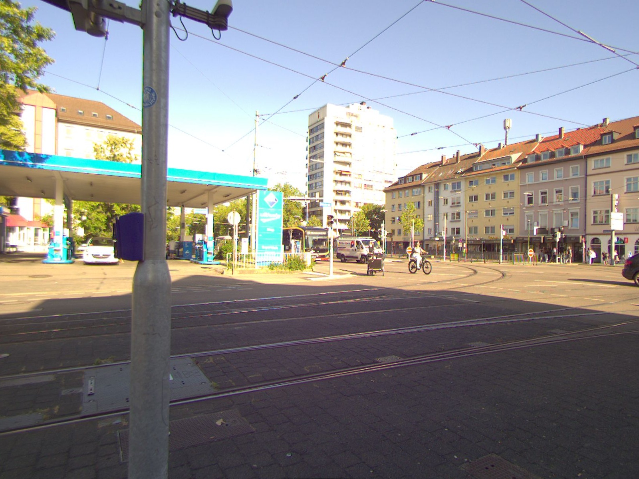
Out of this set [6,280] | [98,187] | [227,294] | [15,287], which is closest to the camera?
[227,294]

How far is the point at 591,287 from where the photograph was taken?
1303cm

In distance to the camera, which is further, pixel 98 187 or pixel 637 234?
pixel 637 234

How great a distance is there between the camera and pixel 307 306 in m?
8.28

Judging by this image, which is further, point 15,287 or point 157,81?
point 15,287

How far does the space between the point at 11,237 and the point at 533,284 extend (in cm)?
5491

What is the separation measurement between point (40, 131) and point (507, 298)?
57.1 m

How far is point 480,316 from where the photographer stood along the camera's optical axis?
298 inches

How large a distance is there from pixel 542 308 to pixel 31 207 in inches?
2236

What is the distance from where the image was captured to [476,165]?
70.7m

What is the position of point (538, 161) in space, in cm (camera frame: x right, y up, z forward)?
(3341, 1145, 5974)

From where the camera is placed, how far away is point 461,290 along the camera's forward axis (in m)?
11.7

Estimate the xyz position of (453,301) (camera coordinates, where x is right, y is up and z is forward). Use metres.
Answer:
(3.21, -1.42, 9.38)

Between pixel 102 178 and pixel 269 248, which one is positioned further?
pixel 102 178

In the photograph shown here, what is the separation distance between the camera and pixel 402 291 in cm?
1126

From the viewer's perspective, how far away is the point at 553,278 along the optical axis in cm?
1604

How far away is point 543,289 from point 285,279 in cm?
911

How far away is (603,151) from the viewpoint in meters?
52.5

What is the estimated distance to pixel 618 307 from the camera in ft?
29.4

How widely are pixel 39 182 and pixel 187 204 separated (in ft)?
43.6

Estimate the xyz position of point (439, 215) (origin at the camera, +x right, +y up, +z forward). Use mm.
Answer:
(23766, 4496, 77358)

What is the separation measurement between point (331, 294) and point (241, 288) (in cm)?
316

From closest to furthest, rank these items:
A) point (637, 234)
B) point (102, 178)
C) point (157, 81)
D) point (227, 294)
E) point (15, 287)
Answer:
point (157, 81)
point (227, 294)
point (15, 287)
point (102, 178)
point (637, 234)
